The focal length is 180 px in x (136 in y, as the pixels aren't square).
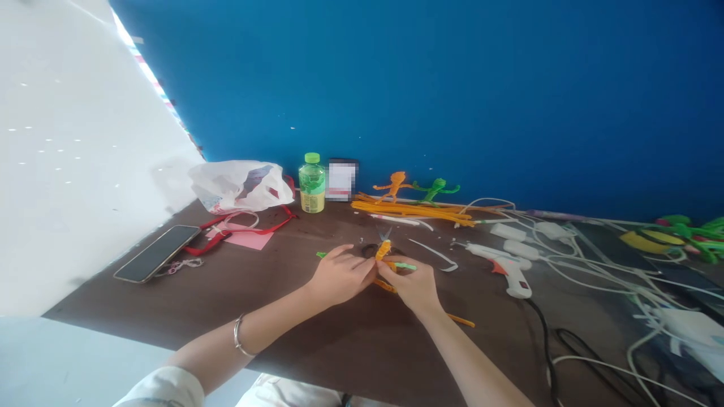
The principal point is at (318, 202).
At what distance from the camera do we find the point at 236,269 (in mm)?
352

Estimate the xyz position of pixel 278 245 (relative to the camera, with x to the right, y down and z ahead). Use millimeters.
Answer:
(-90, 127, 404)

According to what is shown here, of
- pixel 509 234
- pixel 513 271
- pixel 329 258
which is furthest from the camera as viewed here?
pixel 509 234

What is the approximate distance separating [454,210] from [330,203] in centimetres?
34.2

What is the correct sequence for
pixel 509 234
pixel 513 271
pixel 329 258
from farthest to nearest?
pixel 509 234
pixel 513 271
pixel 329 258

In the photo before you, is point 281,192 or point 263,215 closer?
point 281,192

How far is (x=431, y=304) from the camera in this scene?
0.25 meters

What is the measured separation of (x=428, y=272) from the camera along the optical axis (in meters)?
0.27

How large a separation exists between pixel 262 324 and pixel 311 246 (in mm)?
192

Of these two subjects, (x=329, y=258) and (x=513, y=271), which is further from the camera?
(x=513, y=271)

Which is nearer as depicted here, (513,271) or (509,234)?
(513,271)

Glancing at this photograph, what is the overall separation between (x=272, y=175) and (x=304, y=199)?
117 millimetres

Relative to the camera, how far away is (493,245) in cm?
41.3

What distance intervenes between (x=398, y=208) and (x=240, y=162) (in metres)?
0.43

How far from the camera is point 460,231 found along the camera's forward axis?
1.458ft

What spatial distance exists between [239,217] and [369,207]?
35.3cm

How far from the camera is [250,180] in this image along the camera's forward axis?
1.766ft

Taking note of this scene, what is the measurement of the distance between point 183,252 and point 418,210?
23.02 inches

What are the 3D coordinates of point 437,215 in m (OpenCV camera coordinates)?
(0.314, 0.043, 0.477)

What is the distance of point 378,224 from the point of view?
0.46 metres

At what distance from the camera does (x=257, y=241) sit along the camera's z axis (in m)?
0.41

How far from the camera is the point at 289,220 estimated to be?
469 mm

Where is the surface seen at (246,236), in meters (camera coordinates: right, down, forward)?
(-0.171, 0.104, 0.426)
